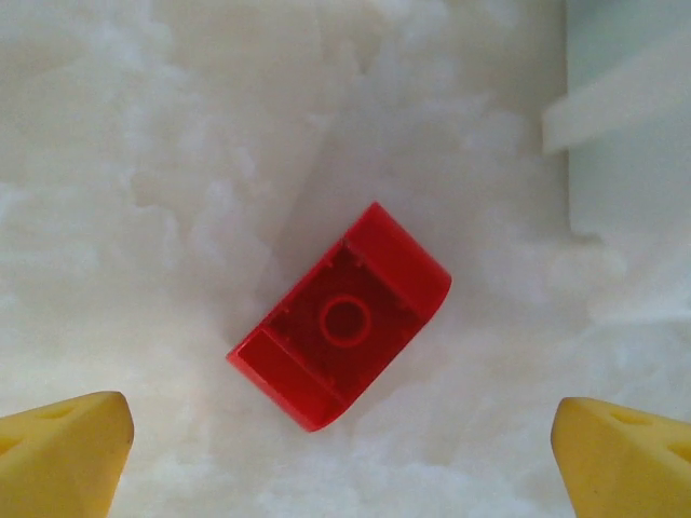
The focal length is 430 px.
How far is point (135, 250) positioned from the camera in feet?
0.415

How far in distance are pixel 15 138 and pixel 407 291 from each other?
0.400 ft

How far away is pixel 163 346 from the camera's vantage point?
0.418ft

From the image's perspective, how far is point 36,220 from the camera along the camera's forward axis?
0.406 ft

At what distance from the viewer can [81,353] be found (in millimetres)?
125

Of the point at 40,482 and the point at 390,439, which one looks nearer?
the point at 40,482

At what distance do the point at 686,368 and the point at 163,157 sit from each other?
0.186 metres

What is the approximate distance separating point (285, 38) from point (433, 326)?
10.1 centimetres

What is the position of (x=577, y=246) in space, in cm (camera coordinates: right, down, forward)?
(7.9, -0.5, 14.0)

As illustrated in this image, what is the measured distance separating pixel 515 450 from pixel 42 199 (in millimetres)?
167

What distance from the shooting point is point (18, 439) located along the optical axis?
0.071 m

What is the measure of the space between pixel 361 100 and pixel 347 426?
0.335ft

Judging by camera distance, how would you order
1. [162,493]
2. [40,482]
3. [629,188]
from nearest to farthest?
[40,482] < [629,188] < [162,493]

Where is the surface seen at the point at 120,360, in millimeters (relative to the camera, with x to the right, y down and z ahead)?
(-65, 29, 126)

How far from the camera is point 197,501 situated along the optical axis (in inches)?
5.06

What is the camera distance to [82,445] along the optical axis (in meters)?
0.078

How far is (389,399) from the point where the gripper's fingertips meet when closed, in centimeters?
4.4

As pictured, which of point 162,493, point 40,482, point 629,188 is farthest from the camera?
point 162,493

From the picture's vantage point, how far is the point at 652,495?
66 mm

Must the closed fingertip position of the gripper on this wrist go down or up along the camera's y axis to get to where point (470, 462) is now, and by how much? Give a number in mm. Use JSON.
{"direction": "down", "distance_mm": 31}

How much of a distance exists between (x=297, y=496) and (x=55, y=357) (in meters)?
0.084

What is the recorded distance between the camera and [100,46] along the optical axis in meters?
0.125

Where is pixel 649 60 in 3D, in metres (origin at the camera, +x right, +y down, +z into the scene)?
(0.070, -0.046, 0.095)

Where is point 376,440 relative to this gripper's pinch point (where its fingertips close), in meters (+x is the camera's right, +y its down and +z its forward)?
(0.011, 0.022, 0.040)

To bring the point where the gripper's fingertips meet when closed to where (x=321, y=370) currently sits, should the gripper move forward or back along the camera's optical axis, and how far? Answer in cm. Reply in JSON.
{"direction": "forward", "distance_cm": 1.9}

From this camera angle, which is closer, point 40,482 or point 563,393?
point 40,482
